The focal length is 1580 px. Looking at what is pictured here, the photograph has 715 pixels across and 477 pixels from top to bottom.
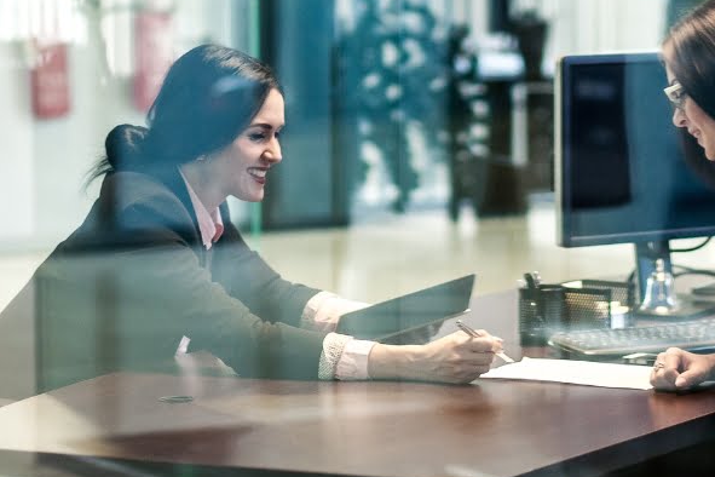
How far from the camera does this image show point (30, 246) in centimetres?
303

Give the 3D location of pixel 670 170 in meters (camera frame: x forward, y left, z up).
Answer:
(3.19, -0.63, 0.14)

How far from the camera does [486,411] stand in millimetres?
2292

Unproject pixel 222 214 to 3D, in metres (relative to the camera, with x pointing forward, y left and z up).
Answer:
(2.92, 0.25, 0.04)

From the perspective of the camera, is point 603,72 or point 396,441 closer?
point 396,441

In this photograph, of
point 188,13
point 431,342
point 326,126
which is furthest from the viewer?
point 326,126

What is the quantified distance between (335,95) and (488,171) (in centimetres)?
65

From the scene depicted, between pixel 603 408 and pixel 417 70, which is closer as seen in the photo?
pixel 603 408

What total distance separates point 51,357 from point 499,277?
60.6 inches

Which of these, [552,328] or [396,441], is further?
[552,328]

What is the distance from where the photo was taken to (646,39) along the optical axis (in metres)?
5.29

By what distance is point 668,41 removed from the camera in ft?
9.46

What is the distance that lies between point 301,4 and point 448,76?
893 mm

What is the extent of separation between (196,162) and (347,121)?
259 centimetres

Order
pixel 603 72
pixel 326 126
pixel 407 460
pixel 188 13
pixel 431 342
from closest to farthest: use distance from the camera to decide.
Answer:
pixel 407 460, pixel 431 342, pixel 603 72, pixel 188 13, pixel 326 126

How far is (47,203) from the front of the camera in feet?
10.3

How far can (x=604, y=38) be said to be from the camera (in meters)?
5.68

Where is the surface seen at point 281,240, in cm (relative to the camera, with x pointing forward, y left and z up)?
(472, 23, -1)

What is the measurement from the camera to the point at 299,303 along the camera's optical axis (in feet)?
9.82

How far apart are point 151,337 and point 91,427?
0.44m

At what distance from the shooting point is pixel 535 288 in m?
3.00

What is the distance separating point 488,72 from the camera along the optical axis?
5810 millimetres

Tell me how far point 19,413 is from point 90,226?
2.00 feet
